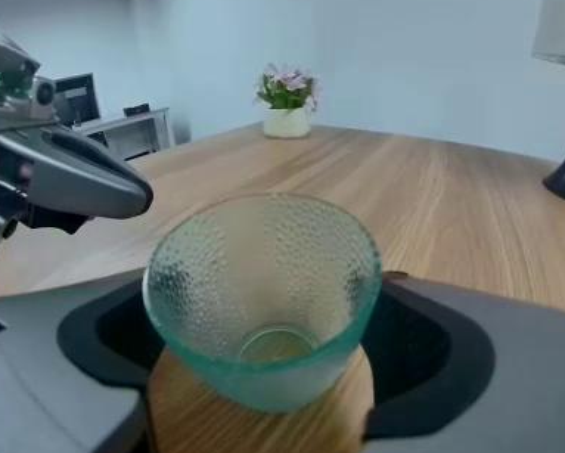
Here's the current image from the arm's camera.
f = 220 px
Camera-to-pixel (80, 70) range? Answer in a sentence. The z-distance from the camera to pixel (80, 70) is 1610 mm.
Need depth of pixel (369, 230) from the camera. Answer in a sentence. From the viewpoint of this photo, pixel (369, 230) is 221 mm away.
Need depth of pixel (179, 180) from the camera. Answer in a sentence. Pixel (179, 180) appears at a camera distance of 356 mm.
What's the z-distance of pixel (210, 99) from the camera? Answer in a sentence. From where the picture was taken, pixel (210, 99) is about 1720 mm away.
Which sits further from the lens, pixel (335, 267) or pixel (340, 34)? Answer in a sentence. Comparing pixel (340, 34) with pixel (335, 267), the object at greater depth is pixel (340, 34).
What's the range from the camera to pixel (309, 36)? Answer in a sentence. Looking through the camera, pixel (309, 36) is about 906 mm away.
